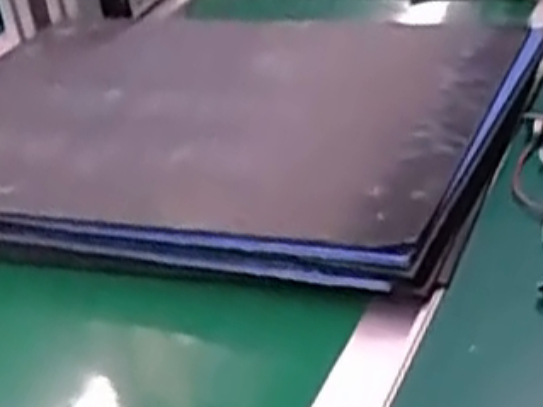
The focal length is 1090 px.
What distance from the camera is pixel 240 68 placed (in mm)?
945

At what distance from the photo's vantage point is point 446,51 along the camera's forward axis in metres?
0.900

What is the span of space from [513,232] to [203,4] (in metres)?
0.634

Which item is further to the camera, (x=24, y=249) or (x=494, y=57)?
(x=494, y=57)

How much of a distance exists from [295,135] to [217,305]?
19.2cm

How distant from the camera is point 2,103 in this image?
2.950ft

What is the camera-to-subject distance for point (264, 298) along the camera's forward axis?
718mm

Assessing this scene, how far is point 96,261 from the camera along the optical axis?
2.538ft

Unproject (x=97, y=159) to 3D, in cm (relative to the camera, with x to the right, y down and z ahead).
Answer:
(-13.7, -3.5, 87.1)

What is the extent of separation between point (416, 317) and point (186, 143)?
294 millimetres

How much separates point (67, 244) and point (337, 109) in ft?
0.772

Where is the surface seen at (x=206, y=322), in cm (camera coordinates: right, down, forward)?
(-4.3, 8.0, 74.7)

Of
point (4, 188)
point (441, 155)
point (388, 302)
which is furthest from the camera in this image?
point (4, 188)

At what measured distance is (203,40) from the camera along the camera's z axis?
0.968 metres

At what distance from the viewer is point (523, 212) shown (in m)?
0.737

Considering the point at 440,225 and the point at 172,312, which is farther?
the point at 172,312

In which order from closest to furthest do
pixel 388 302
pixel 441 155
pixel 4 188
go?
pixel 388 302, pixel 441 155, pixel 4 188

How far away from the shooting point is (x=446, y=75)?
0.863m

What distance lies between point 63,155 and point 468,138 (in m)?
0.317

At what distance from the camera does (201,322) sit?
0.752 m

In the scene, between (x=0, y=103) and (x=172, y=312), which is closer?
(x=172, y=312)

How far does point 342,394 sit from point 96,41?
479 mm

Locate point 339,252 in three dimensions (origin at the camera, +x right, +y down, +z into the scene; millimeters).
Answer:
(42, 30, 674)
